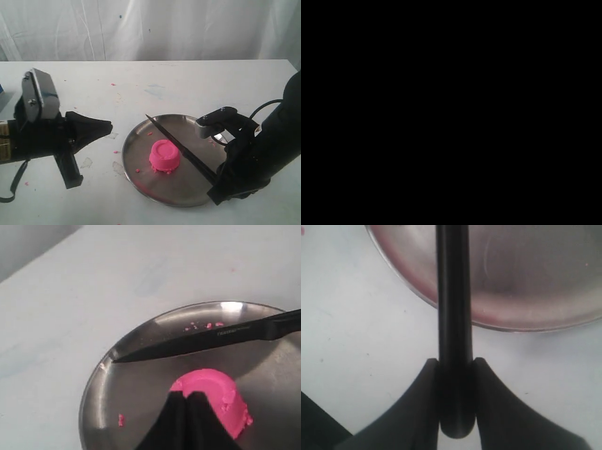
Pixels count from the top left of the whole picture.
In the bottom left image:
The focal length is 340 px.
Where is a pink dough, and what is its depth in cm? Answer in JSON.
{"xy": [222, 392], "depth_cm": 30.0}
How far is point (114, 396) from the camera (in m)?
0.366
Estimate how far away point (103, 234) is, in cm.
72.2
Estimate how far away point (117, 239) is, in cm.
68.9
